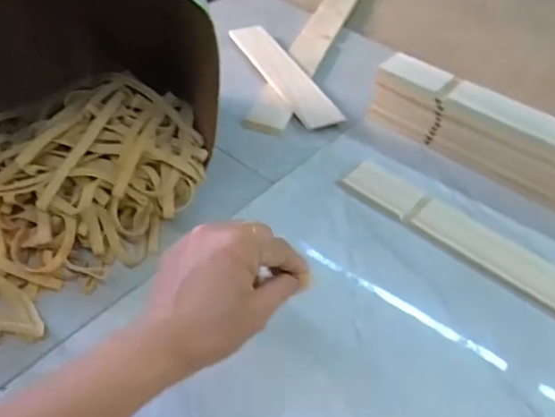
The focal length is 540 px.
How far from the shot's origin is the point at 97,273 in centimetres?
53.0

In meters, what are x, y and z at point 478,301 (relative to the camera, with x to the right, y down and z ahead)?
(0.205, 0.095, 0.555)

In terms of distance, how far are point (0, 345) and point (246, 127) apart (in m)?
0.405

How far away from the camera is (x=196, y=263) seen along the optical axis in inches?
13.32

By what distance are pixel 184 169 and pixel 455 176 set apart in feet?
1.159

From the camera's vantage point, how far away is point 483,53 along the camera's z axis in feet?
3.222

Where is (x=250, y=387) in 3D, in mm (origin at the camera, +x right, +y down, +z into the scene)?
(-24, 159, 481)

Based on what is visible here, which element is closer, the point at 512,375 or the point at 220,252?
the point at 220,252

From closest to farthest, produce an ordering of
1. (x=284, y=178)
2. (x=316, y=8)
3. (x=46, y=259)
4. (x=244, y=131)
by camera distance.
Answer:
(x=46, y=259), (x=284, y=178), (x=244, y=131), (x=316, y=8)

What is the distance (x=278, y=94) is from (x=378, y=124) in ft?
0.491

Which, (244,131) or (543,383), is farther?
(244,131)

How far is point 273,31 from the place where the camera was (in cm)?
92.7

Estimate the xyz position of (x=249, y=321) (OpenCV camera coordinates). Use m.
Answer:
(-0.018, 0.072, 0.346)

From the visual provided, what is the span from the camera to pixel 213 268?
0.332 metres

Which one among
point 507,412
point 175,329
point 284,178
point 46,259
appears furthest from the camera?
point 284,178

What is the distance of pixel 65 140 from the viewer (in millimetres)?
556

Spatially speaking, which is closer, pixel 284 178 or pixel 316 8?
pixel 284 178

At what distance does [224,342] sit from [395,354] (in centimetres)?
23.0

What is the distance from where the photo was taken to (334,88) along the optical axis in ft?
2.775

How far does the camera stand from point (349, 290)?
1.829ft

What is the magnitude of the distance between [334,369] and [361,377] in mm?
25

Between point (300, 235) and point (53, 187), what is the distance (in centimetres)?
26.5

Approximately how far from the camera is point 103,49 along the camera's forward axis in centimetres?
71.1
